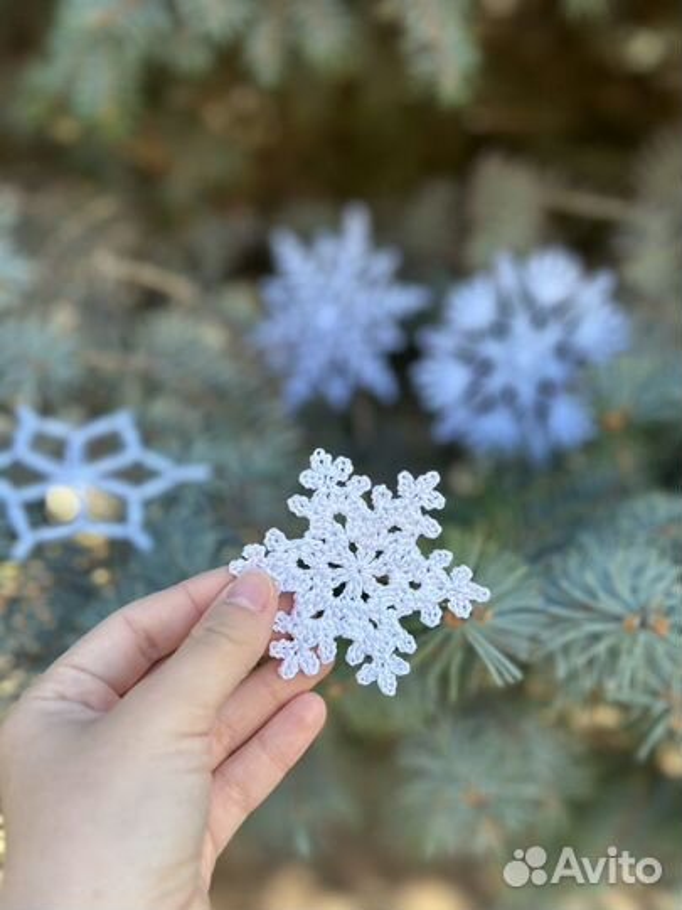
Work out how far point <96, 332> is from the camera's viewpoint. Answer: 74.4 centimetres
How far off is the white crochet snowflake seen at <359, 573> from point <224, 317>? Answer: 28.0 centimetres
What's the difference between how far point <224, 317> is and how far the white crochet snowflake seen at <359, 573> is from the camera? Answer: 25.1 centimetres
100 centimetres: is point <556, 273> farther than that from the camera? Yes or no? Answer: no
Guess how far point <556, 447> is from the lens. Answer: 71.9 centimetres
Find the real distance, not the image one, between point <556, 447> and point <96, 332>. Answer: 21.9 centimetres
